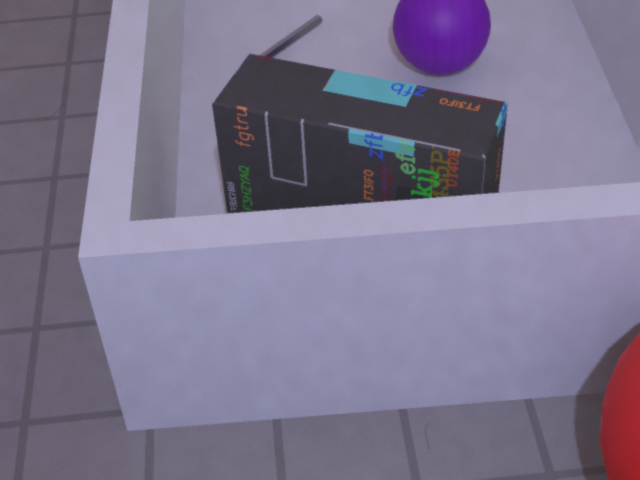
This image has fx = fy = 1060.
* **the spot at (x=562, y=268) depth estimate:** 29 centimeters.
* **the ball at (x=441, y=33) depth from viewpoint:** 41 centimeters.
* **depth order the spot at (x=251, y=5) vs the spot at (x=76, y=178) - farther:** The spot at (x=251, y=5).
* **point-to-point distance the spot at (x=171, y=452)–the ball at (x=441, y=33):** 20 centimeters.
* **the spot at (x=171, y=452) depth (from camera):** 32 centimeters.
* **range to the spot at (x=497, y=179):** 33 centimeters.
* **nearer of the spot at (x=152, y=342) and the spot at (x=535, y=183):** The spot at (x=152, y=342).
